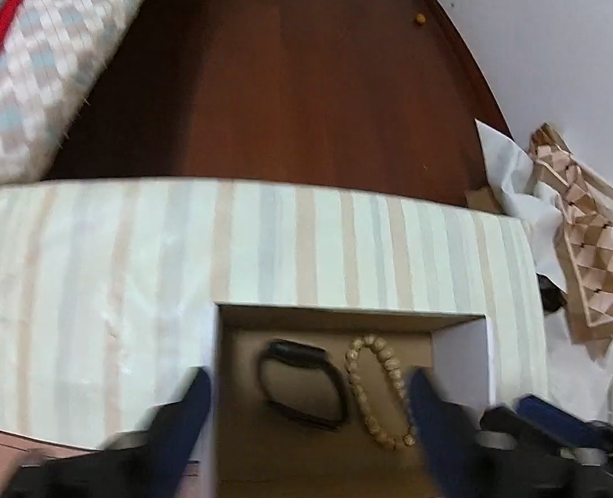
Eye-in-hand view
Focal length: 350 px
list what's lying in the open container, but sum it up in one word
bracelets
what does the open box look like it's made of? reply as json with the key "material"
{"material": "cardboard"}
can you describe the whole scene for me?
an open box sits on a pale striped surface, with a black band and a loop of light beads inside it. behind it there's a reddish-brown floor and a white wall, with some crumpled white material and a checked brown thing off to the right. the dark gripper fingers are blurry at the bottom.
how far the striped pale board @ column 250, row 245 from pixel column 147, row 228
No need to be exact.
About 83 mm, straight-line.
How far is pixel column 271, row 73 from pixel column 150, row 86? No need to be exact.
Around 361 mm, point to point.
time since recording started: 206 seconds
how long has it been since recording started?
it's been 206 seconds since recording started.
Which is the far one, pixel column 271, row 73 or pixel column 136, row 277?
Pixel column 271, row 73 is the more distant one.
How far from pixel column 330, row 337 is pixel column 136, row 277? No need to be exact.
Estimated: 154 mm.
